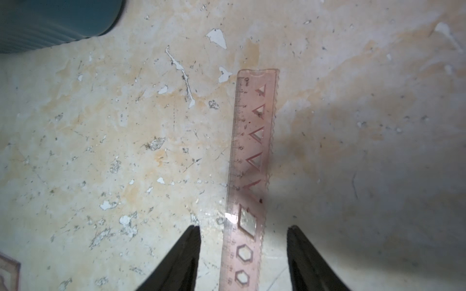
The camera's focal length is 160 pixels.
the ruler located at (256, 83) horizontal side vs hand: right
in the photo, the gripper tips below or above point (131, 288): above
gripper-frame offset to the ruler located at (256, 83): right by 0.5 inches / up by 2.7 inches / forward by 2.7 inches
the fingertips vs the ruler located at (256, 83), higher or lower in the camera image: lower
